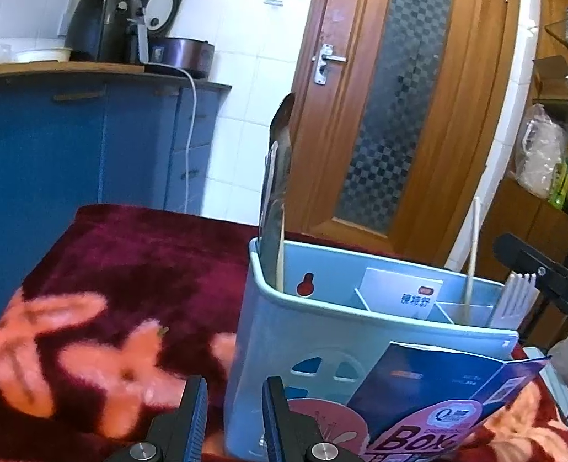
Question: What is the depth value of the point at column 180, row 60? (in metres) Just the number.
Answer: 1.133

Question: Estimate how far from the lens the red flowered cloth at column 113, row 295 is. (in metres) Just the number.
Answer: 0.254

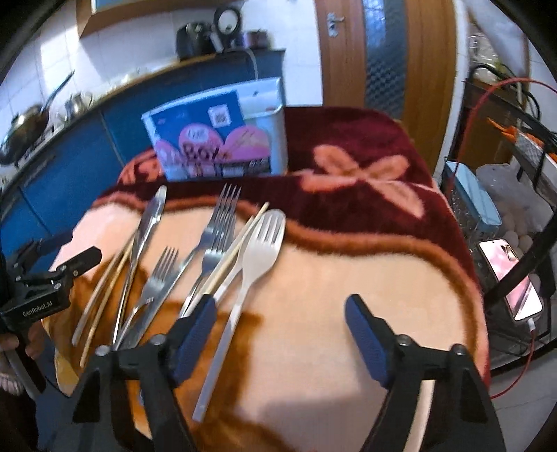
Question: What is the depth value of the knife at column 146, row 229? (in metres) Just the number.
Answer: 0.208

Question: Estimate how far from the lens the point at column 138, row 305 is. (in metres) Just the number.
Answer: 0.154

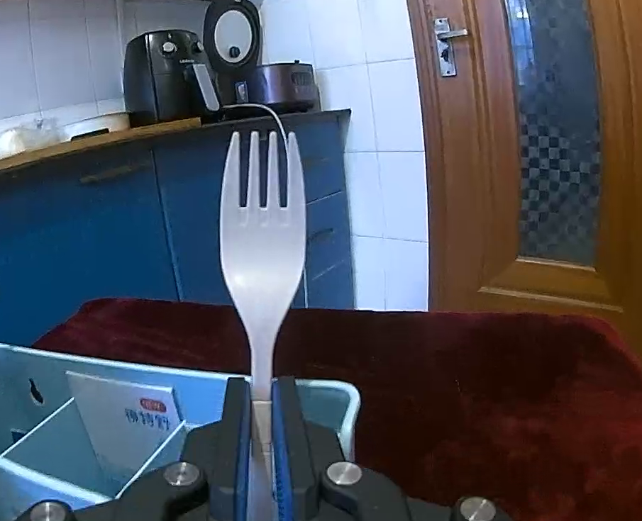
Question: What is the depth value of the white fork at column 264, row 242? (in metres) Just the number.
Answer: 0.139

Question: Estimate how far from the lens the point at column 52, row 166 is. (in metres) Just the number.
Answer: 0.628

